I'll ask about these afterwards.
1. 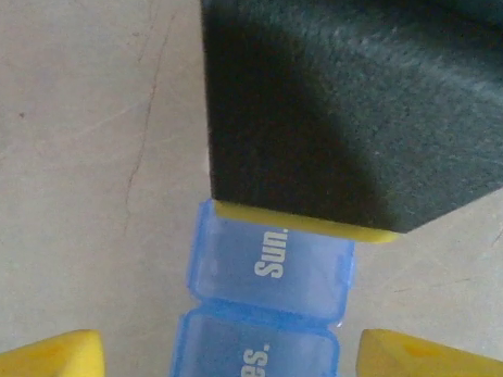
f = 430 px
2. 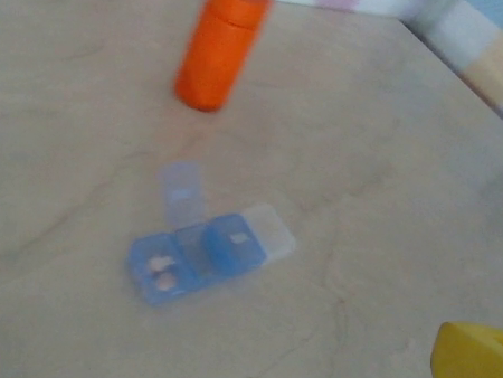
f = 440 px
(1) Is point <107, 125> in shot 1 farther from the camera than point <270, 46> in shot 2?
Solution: No.
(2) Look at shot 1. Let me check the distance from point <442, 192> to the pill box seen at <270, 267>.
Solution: 1.9 inches.
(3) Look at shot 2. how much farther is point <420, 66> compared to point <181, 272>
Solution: 17.3 inches.
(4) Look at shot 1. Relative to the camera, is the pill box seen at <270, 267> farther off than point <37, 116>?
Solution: No.
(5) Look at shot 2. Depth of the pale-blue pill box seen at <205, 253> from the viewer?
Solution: 10.9 inches.
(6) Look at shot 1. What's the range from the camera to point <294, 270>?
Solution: 4.1 inches.
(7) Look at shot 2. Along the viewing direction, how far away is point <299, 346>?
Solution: 11.2 inches.
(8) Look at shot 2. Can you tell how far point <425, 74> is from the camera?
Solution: 26.9 inches.
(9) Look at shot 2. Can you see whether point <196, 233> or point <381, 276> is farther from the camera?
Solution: Point <381, 276>.
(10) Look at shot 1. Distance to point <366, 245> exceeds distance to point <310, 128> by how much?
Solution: 3.0 inches.
